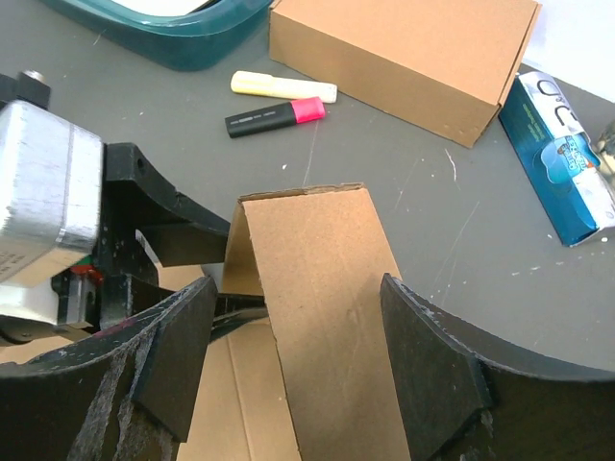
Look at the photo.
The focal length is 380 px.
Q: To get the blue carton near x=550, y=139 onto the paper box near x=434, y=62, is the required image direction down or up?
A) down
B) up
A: B) up
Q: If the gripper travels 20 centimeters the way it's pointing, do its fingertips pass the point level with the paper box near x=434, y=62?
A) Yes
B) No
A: B) No
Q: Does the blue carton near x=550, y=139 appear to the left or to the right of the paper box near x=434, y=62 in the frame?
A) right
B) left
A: A) right
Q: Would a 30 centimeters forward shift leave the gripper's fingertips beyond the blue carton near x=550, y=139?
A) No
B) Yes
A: B) Yes
